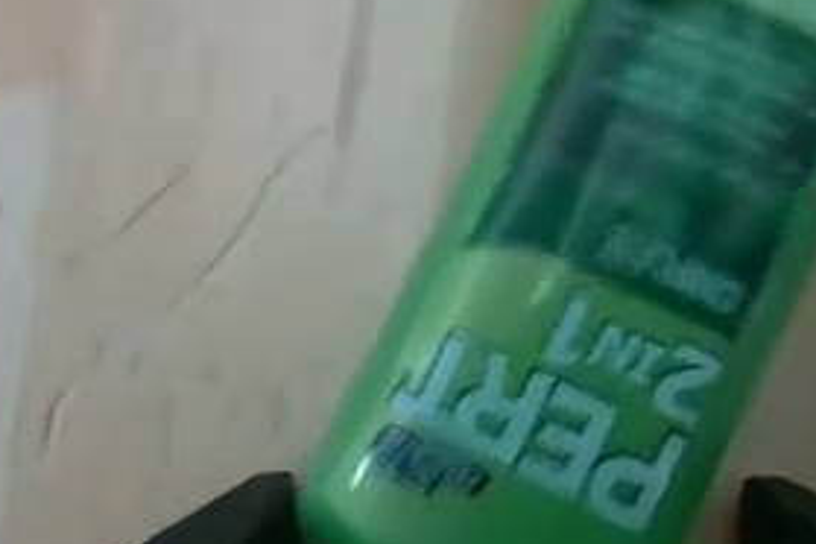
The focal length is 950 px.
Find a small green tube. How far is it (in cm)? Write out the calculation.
Position in the image: (615, 326)
Edges: (429, 243), (745, 408)
Size in the image = √((745 - 429)² + (408 - 243)²) = 356 px
Real size ≈ 3.2 cm
Distance = focal length × real size / size in the image = 950 × 3.2 / 356 = 8.5 cm
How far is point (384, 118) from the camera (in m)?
0.11
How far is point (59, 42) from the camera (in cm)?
10.7
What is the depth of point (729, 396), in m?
0.08
